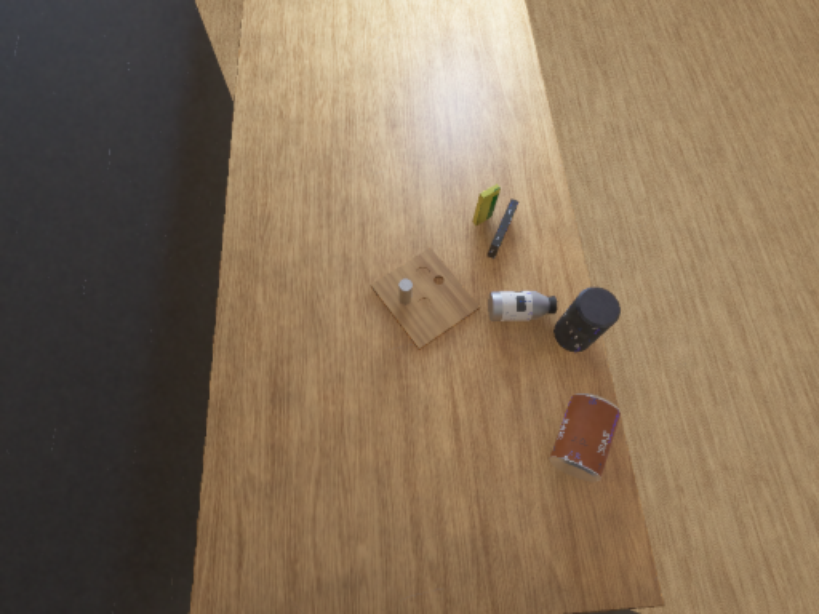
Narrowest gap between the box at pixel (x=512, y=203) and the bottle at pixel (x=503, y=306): 0.078 m
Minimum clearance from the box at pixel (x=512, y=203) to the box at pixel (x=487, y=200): 0.021 m
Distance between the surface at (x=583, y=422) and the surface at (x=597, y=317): 0.154 m
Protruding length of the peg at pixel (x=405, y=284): 0.057 m
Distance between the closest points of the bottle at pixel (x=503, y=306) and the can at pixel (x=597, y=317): 0.010 m
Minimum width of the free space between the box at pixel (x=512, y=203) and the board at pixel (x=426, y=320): 0.075 m
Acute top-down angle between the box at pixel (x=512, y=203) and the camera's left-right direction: 66 deg
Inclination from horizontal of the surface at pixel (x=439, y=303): 1 deg
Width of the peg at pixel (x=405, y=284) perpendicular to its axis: 0.021 m
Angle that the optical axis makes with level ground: 67 deg
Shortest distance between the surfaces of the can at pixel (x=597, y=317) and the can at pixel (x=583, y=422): 0.080 m
